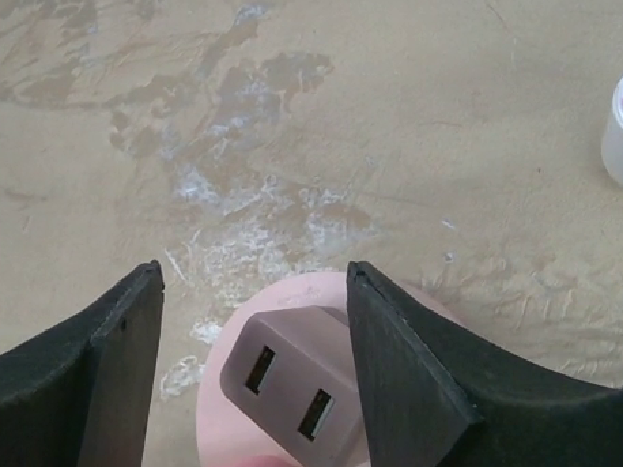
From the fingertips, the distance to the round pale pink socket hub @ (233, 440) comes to 0.08 m.
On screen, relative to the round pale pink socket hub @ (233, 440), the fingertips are higher.
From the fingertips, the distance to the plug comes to 0.02 m.
